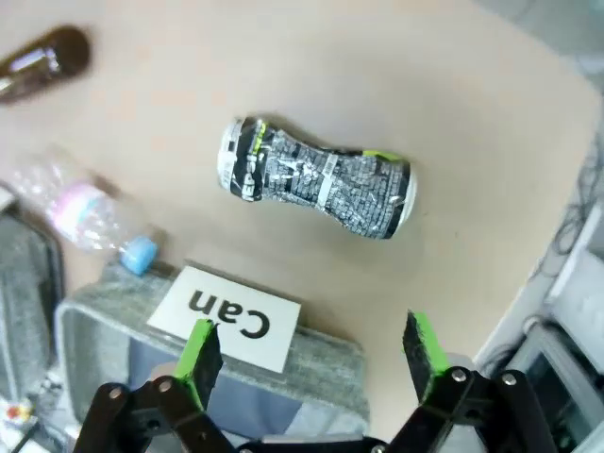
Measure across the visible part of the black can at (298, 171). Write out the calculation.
Actual span ≈ 13.0 cm
Endpoints: (220, 148), (412, 206)
Apparent span = sqrt((412 - 220)^2 + (206 - 148)^2) = 201 px
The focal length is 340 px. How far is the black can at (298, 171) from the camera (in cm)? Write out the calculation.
Distance from the camera = focal length * actual span / apparent span = 340 * 13.0 / 201 = 22.0 cm
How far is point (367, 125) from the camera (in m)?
0.25
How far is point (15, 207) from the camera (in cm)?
30.8
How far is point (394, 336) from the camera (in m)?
0.31
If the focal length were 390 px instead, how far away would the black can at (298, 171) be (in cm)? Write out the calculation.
Distance from the camera = focal length * actual span / apparent span = 390 * 13.0 / 201 = 25.2 cm
